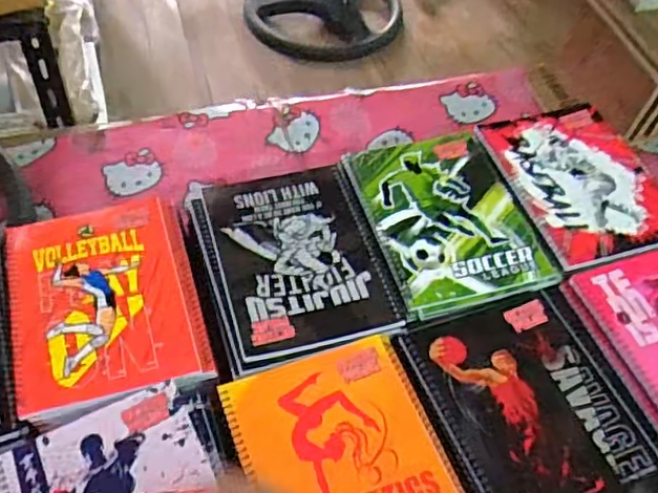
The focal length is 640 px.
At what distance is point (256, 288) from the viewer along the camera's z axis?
0.581m

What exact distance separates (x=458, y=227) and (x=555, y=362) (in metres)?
0.157

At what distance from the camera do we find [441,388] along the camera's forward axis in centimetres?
53.8

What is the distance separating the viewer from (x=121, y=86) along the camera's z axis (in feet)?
4.224

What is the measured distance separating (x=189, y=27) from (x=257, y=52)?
18.1cm

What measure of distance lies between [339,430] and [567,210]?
0.326 metres

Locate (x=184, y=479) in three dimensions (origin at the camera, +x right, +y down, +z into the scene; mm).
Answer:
(-109, 176, 478)

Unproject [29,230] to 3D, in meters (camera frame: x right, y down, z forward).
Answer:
(-0.284, -0.015, 0.594)

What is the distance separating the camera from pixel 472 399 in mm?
534

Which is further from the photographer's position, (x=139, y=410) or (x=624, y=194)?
(x=624, y=194)

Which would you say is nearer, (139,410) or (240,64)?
(139,410)

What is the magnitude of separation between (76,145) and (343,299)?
51.1 cm

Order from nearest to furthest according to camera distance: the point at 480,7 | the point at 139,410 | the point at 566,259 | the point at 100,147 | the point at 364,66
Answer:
the point at 139,410 → the point at 566,259 → the point at 100,147 → the point at 364,66 → the point at 480,7

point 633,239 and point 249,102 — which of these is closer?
point 633,239

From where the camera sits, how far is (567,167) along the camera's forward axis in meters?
0.690

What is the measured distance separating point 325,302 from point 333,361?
0.189 ft

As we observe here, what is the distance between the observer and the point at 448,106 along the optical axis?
3.169ft

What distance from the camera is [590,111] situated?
2.406 ft

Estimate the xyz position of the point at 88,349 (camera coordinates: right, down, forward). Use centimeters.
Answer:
(-20.5, 8.8, 53.5)

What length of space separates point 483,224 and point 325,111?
1.273 ft

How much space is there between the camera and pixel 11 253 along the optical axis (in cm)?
57.9

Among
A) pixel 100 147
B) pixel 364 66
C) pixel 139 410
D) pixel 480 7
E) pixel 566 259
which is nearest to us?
pixel 139 410

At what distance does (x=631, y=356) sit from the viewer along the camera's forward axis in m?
0.562
